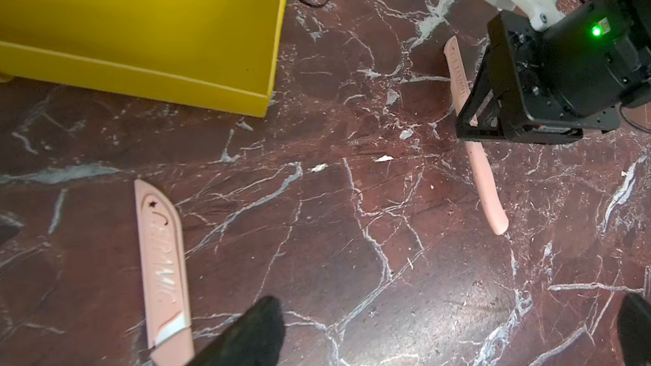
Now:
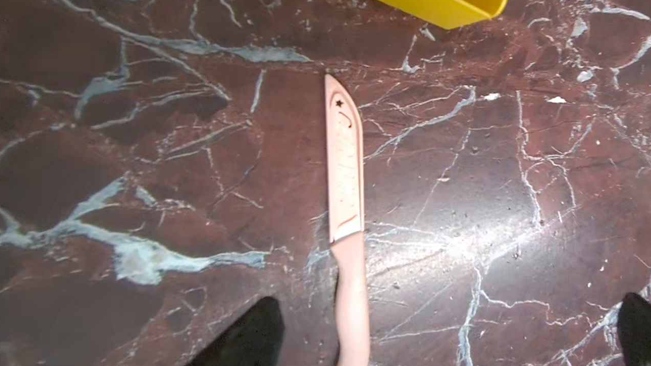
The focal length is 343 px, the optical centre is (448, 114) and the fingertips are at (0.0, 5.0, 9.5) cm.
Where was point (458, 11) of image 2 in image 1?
[247, 99]
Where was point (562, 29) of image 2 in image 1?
[376, 100]
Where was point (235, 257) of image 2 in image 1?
out of view
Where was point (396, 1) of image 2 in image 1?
[198, 103]
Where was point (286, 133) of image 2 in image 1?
[93, 246]
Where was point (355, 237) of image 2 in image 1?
[179, 337]
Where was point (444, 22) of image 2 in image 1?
[254, 112]
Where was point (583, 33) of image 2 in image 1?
[397, 100]
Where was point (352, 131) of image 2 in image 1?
[168, 228]
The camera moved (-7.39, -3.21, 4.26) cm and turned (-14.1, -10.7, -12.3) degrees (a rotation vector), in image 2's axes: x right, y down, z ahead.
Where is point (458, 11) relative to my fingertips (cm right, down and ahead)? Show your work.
Same point in image 1: (247, 99)
Lens distortion: small
Corrected for the turn = (247, 99) rotated by (14.1, 10.7, 12.3) degrees = (333, -18)
Parallax in x = 333 - 458 = -125 px
Pixels from centre = 333 - 448 = -115 px
Depth = (focal length * move right - pixels from centre * move ahead) / parallax = (343 * (-7.39) - (-115) * 4.26) / (-125) = (-2534.77 - (-489.9)) / (-125) = -2044.87 / (-125) = 16.4 cm
Right of the camera ≈ 0.4 cm
Down from the camera ≈ -4.6 cm
Offset = (right, down, depth) - fingertips = (0.4, -4.6, 16.4) - (0.0, 5.0, 9.5) = (0.4, -9.6, 6.9) cm
Between the fingers? no
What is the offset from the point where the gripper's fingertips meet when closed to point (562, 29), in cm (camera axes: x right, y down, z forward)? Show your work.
Same point in image 1: (376, 100)
Lens distortion: small
Corrected for the turn = (376, 100) rotated by (14.1, 10.7, 12.3) degrees = (453, 6)
Parallax in x = 453 - 562 = -109 px
Pixels from centre = 453 - 448 = 5 px
Depth = (focal length * move right - pixels from centre * move ahead) / parallax = (343 * (-7.39) - 5 * 4.26) / (-109) = (-2534.77 - 21.3) / (-109) = -2556.07 / (-109) = 23.5 cm
Right of the camera ≈ 7.8 cm
Down from the camera ≈ -5.4 cm
Offset = (right, down, depth) - fingertips = (7.8, -5.4, 23.5) - (0.0, 5.0, 9.5) = (7.8, -10.4, 14.0) cm
Between the fingers? no
